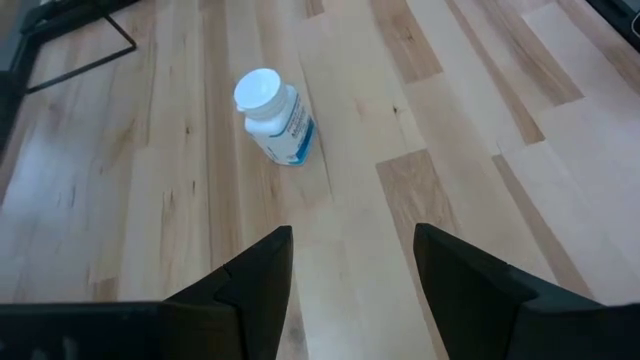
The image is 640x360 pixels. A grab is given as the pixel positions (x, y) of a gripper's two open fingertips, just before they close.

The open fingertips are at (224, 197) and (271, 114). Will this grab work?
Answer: No

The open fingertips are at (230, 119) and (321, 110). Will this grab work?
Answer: Yes

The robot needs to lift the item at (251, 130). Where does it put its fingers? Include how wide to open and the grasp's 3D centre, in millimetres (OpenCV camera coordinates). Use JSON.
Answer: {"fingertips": [[237, 138], [311, 90]], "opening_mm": 74, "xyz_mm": [-41, -58, 271]}

